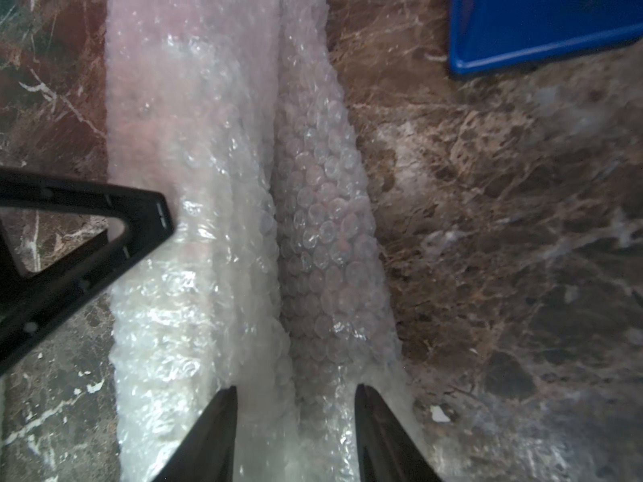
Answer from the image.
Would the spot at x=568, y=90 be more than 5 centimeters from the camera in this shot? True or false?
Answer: True.
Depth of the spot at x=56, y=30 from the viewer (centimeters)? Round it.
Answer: 23
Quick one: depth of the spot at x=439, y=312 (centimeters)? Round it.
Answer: 12
